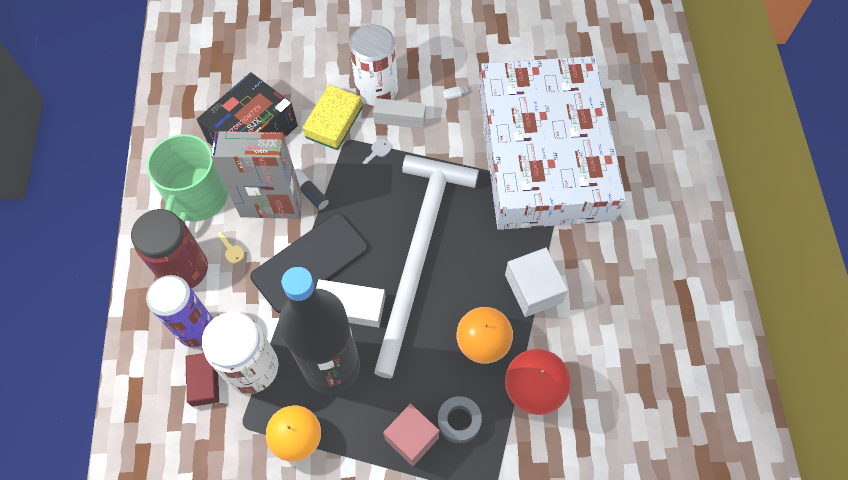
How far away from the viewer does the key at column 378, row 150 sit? It's roughly 119.3 centimeters from the lens.
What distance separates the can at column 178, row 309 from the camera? The camera is 95.0 centimeters from the can at column 178, row 309.
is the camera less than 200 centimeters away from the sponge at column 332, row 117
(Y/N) Y.
